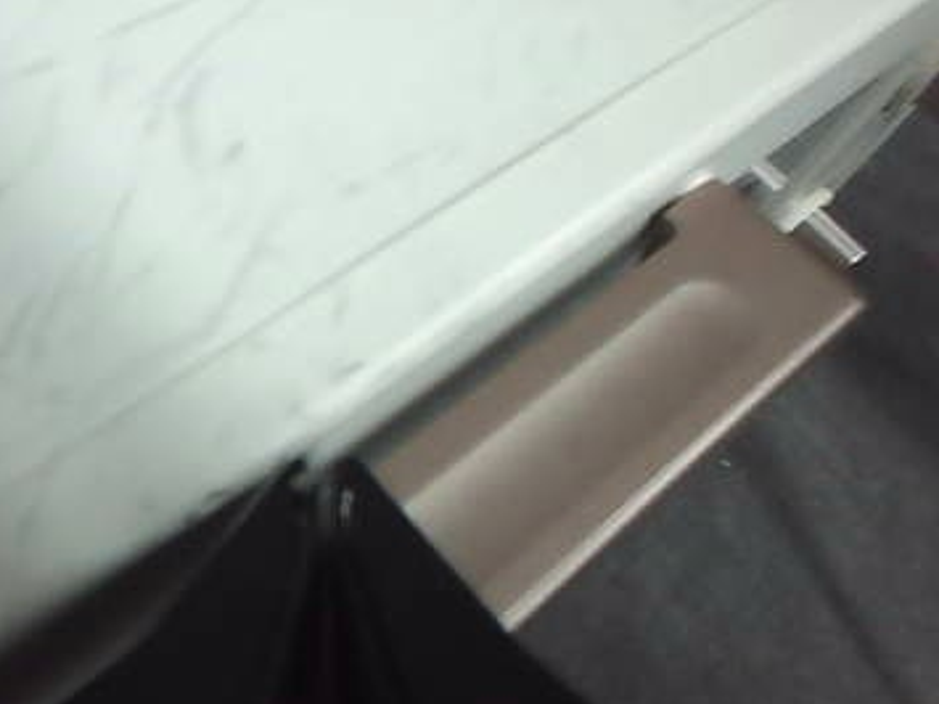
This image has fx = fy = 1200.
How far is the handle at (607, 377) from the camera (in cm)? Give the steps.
Real size ≈ 2.3 cm
Edge pixels: (560, 323), (686, 466)
Size in pixels = √((686 - 560)² + (466 - 323)²) = 191 px
Depth = focal length × real size / size in pixels = 1200 × 2.3 / 191 = 14.5 cm
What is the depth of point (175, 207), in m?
0.134
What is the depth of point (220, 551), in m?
0.098
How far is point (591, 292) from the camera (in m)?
0.163
